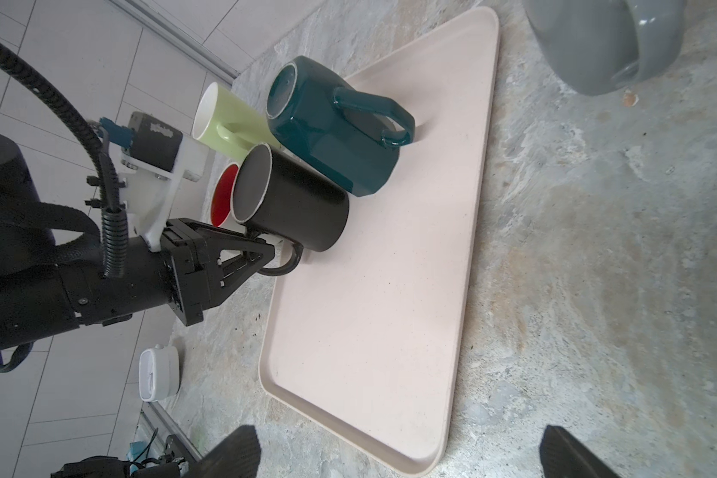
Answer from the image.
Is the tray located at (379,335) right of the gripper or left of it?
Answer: left
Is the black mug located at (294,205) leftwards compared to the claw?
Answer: yes
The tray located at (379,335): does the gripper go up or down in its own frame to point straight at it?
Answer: down
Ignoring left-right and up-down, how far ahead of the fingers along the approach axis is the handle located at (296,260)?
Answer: 25.3 cm
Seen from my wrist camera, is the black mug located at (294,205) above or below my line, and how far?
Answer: 1.3 cm up
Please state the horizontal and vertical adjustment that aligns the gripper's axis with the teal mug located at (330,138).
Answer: 6.4 cm left, 7.3 cm up
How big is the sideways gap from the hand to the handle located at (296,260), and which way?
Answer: 12.6 cm left
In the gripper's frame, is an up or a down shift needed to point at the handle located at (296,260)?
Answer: down
